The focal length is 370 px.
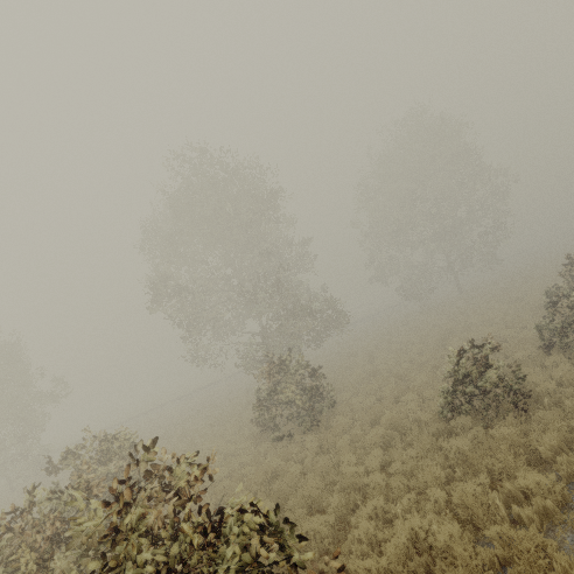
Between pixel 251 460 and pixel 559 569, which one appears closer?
pixel 559 569

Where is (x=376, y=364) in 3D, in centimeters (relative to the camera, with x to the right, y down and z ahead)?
(526, 466, 2216)

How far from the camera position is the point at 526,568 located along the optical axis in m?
5.12

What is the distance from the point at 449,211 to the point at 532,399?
2894 cm

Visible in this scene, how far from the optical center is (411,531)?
665 centimetres

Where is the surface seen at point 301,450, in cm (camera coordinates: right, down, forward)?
(51, 589, 1310)

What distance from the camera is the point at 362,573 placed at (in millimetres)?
5856

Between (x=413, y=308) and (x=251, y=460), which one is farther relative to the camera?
(x=413, y=308)

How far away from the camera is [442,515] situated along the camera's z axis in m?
6.87

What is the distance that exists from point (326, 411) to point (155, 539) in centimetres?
1117

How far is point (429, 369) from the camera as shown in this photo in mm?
16684

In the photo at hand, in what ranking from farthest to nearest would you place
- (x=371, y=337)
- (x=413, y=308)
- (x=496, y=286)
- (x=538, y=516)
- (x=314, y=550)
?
(x=413, y=308)
(x=496, y=286)
(x=371, y=337)
(x=314, y=550)
(x=538, y=516)

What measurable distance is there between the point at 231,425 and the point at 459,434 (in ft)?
40.8

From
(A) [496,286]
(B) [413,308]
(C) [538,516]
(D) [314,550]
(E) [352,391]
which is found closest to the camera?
(C) [538,516]

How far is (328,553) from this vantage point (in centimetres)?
749

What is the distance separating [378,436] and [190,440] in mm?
13485

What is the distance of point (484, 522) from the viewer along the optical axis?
6.36 metres

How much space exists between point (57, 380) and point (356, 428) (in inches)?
1026

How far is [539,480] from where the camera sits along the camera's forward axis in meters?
6.55

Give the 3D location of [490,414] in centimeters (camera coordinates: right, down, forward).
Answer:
(545, 345, 1006)
